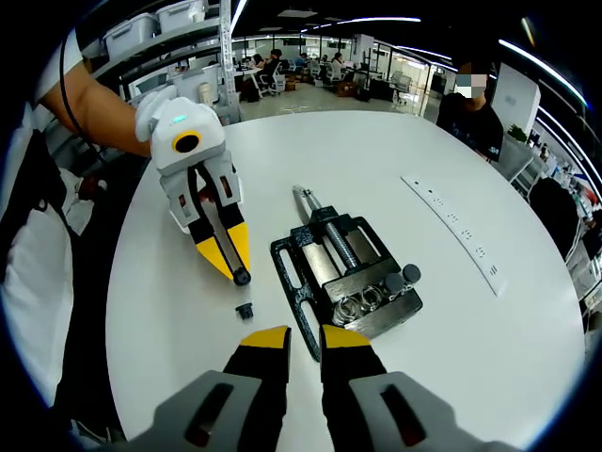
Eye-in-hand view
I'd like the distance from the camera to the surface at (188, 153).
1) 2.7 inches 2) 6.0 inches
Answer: 2
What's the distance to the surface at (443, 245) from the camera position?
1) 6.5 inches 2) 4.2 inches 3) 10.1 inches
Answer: 3
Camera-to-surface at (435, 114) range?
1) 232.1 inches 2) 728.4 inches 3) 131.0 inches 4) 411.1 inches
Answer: 3
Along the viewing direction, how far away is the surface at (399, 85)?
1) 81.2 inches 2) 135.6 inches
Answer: 2
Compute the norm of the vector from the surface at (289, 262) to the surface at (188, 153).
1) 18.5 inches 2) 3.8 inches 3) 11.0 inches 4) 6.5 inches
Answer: 4
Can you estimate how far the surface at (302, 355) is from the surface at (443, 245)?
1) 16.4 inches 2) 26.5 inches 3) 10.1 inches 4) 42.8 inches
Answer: 3
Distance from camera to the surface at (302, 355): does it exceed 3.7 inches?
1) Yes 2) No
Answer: 1
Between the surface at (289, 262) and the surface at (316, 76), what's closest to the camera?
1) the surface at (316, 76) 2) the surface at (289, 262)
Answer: 2
